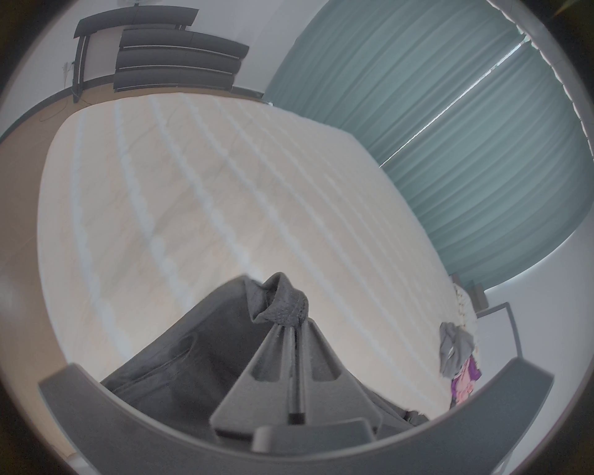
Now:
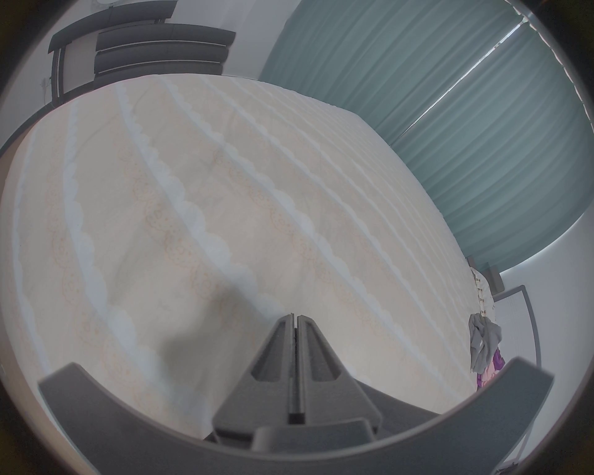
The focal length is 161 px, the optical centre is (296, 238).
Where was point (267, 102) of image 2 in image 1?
[263, 125]
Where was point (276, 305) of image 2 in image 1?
[245, 252]
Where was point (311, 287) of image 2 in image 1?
[270, 247]
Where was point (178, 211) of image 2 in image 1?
[198, 195]
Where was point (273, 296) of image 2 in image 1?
[245, 246]
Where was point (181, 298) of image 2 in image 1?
[194, 237]
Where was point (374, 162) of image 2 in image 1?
[352, 176]
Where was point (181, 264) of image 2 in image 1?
[197, 221]
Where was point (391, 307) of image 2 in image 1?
[336, 279]
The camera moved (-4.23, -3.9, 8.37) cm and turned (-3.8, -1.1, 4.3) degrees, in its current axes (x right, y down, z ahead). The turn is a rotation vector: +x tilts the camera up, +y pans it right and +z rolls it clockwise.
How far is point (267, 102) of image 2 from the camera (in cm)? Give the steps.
Match in image 1: (263, 125)
Lens distortion: too large to triangulate
Depth by eye ≈ 25.9 cm
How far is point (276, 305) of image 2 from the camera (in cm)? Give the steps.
Match in image 1: (245, 252)
Lens distortion: small
Corrected for the turn = (245, 252) rotated by (3.8, 1.1, -4.3) degrees = (249, 245)
Shift in y = 245 - 305 = -60 px
Pixels from centre = 245 - 238 = 7 px
Depth = (focal length · move down - pixels from centre · move ahead) / shift = (161 · (-3.9) - 7 · 8.37) / (-60) = (-627.9 - 58.59) / (-60) = -686.49 / (-60) = 11.4 cm
